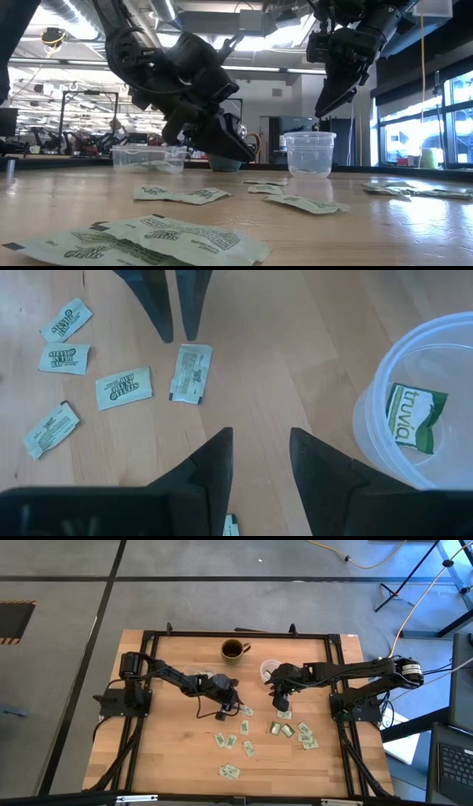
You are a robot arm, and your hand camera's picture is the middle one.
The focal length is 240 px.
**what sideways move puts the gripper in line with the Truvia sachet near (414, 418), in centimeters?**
Close to 13.6 cm right.

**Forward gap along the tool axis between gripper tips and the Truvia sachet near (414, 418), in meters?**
0.082 m along the approach axis.

